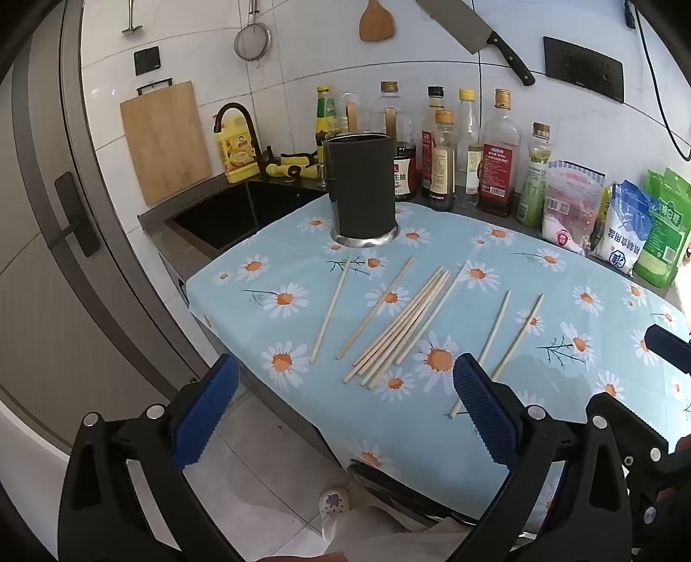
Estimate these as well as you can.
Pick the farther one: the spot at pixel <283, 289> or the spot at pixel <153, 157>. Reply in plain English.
The farther one is the spot at pixel <153, 157>.

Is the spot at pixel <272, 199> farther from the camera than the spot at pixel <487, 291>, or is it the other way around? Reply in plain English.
The spot at pixel <272, 199>.

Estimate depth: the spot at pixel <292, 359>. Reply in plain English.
Depth: 26.4 cm.

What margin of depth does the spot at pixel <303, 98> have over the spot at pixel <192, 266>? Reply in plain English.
Roughly 22.3 cm.

